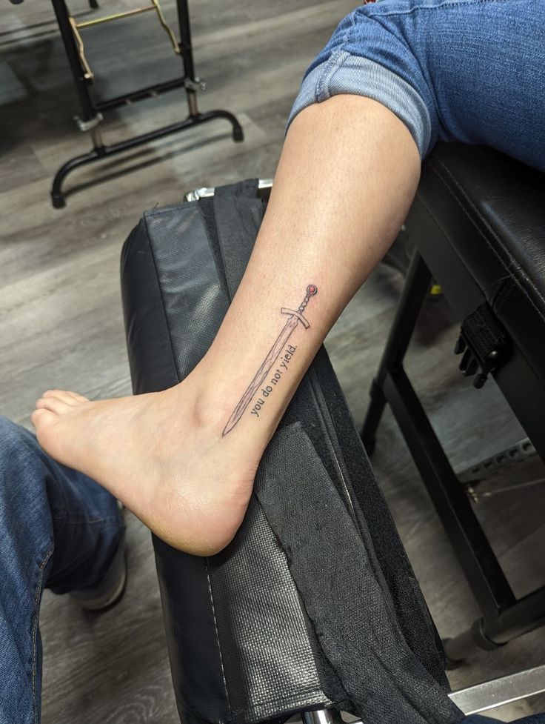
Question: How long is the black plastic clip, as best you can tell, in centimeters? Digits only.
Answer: 8.6

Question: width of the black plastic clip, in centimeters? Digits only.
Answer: 5.1

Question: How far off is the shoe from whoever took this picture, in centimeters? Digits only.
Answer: 104.6

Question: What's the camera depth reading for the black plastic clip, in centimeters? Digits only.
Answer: 71.2

